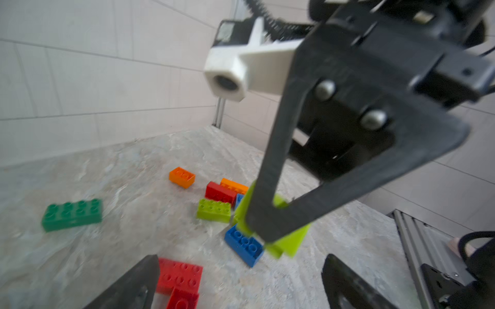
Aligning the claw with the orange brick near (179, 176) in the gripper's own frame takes 5 in to the left and 4 in down.
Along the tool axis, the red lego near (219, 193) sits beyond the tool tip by 9 in.
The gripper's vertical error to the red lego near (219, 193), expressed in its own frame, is 5 in down.
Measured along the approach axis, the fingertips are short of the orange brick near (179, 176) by 10 in.
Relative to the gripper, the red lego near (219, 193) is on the left.
